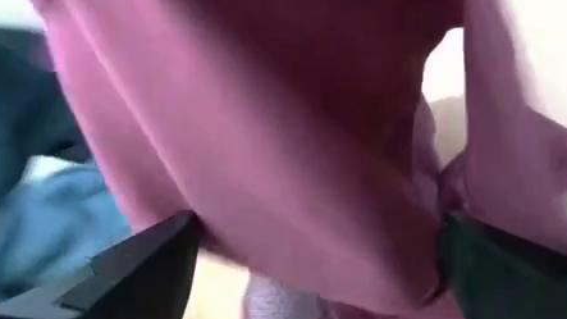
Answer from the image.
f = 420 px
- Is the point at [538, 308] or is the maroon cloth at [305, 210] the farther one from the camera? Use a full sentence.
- Of the point at [538, 308] and the maroon cloth at [305, 210], the camera is farther from the maroon cloth at [305, 210].
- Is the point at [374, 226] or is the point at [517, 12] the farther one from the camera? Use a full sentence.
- Of the point at [374, 226] and the point at [517, 12], the camera is farther from the point at [517, 12].
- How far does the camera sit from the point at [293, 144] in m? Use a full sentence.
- From where the picture was taken, the point at [293, 144] is about 0.093 m away.
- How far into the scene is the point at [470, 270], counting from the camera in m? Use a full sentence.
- Measured from the camera, the point at [470, 270] is 0.092 m away.
